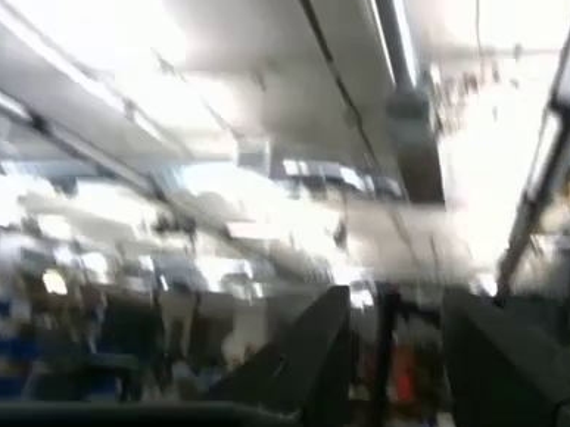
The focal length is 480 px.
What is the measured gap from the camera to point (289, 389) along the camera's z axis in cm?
6.1

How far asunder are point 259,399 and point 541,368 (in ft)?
0.128

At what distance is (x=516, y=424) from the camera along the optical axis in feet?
0.207

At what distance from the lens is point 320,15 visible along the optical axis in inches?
78.05

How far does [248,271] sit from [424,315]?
376.7cm

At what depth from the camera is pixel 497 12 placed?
163.9 cm

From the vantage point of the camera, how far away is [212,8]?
6.897 feet

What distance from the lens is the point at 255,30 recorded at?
85.25 inches

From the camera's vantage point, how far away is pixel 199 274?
16.325 feet

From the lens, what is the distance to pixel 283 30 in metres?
2.123

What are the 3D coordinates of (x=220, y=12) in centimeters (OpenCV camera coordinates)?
(-26.8, -85.9, 211.0)

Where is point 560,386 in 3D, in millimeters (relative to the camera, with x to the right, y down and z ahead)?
(36, 23, 57)

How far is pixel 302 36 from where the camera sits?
2.124 metres

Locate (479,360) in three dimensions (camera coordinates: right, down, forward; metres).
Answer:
(0.033, 0.025, 0.076)
